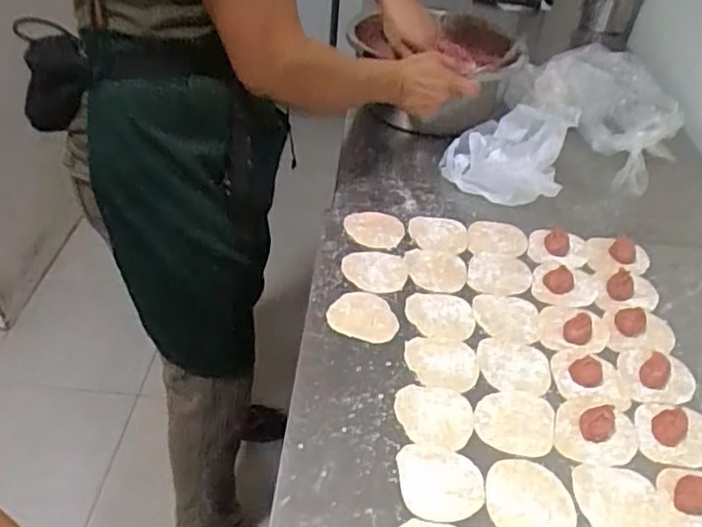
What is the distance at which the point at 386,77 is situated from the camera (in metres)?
0.91

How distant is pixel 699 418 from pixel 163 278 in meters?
0.73

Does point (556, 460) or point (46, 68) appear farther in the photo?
point (46, 68)

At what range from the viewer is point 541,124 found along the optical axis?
89.7 centimetres

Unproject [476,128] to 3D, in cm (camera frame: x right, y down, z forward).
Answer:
(18.6, -19.8, 97.7)

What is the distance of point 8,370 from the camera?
66.35 inches

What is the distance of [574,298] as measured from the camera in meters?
0.77

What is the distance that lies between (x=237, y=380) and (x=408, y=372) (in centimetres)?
43.1

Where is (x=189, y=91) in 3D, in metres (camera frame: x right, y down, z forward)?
(-0.202, -0.214, 0.839)

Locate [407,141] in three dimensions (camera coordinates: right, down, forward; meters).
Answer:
(0.092, -0.196, 1.077)

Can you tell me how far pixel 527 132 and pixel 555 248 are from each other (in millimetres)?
187

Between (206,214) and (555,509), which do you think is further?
(206,214)

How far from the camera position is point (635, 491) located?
568 millimetres

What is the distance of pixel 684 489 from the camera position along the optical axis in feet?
1.83

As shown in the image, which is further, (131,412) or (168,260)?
(131,412)

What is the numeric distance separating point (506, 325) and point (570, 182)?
34.8 cm

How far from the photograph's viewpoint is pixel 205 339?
39.81 inches

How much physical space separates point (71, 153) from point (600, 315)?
693 mm

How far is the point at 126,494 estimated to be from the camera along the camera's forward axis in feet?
4.95

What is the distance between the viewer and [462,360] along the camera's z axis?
0.68 metres

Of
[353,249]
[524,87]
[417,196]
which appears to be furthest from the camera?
[524,87]

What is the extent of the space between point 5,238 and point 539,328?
1.36 metres

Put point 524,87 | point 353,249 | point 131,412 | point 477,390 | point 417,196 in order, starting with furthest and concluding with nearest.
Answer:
point 131,412, point 524,87, point 417,196, point 353,249, point 477,390
